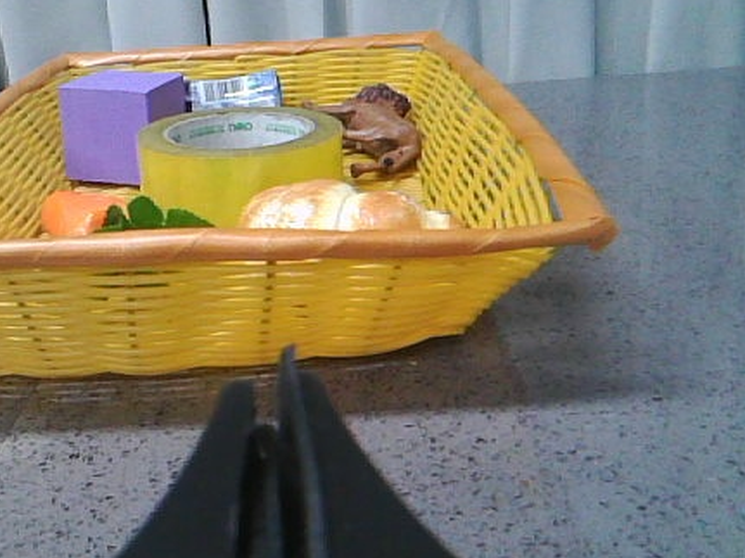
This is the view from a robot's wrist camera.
Is the bread roll @ (332, 208) positioned to the left or right of the gripper in this frame?
Going by the photo, right.

Is the gripper lined up with the yellow basket @ (230, 294) to within 3.5 centimeters?
No.

On which side, left or right, of the fingers is the purple box @ (120, 121)?
Left, that's it.

How far left or right of the fingertips is the tape @ (237, 159), in cm?
Probably 1.5 centimeters to the left.

Tell me the distance from the viewpoint to the yellow basket @ (230, 294). (in cm)
Roughly 27.9 centimeters from the viewpoint.

how far in front of the tool tip is the purple box @ (120, 121), along the approach
(in cm)
About 40.1 centimeters along the axis.

